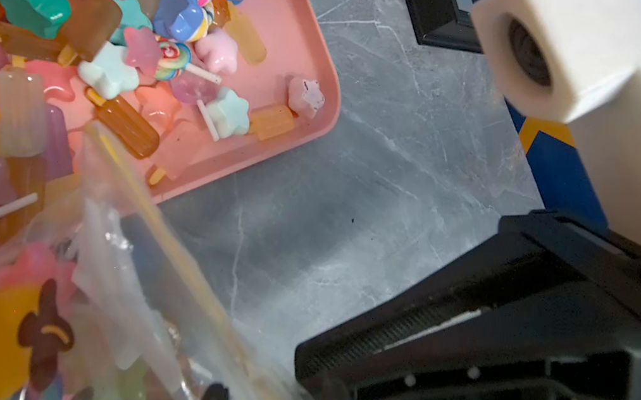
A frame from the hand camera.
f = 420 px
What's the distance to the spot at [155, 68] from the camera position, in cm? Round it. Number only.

17

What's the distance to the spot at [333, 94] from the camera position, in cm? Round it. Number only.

26

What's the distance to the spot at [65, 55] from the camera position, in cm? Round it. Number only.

14

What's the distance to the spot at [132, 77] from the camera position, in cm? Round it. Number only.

16

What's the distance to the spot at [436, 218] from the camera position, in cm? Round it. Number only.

35

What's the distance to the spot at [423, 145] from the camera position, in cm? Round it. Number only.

35

